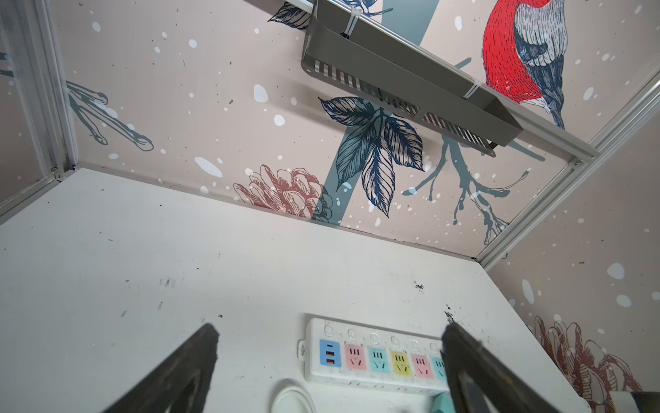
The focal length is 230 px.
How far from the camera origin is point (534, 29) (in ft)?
1.558

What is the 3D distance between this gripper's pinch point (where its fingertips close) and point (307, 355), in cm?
30.0

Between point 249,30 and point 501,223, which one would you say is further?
point 501,223

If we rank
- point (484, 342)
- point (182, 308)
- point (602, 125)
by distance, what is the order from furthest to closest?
point (602, 125)
point (484, 342)
point (182, 308)

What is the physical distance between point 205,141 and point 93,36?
224 millimetres

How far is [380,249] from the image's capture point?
645mm

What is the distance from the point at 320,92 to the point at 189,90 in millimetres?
262

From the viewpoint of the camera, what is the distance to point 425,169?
63.5 centimetres

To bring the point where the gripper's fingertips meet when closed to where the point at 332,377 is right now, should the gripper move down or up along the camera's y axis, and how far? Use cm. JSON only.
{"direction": "down", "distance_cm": 18.0}

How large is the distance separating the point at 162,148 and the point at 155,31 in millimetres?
209

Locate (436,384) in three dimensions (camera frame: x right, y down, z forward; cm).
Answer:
(17.5, 27.7, 37.5)

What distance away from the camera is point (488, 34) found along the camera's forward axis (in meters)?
0.473

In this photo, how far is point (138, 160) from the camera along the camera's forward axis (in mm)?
516

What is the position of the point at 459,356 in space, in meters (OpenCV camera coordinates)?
(0.047, 0.052, 0.082)

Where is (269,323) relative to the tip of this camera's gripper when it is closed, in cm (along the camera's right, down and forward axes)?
(-9.5, 13.5, 28.4)

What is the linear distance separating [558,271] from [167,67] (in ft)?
3.461

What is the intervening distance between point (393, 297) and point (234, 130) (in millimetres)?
500

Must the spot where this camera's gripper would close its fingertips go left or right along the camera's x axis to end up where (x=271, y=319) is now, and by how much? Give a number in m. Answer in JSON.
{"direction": "left", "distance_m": 0.095}

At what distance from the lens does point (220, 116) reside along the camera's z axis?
0.494 metres

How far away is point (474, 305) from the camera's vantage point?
2.035 ft

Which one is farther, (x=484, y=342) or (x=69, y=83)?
(x=484, y=342)

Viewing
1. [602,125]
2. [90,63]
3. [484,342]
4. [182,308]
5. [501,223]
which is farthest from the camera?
[501,223]

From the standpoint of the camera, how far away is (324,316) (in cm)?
42.5

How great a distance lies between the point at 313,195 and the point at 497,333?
0.560m

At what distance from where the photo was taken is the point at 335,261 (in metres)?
0.545

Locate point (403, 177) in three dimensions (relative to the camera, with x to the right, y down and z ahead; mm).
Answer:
(206, -62, 639)

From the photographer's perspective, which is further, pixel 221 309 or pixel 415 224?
pixel 415 224
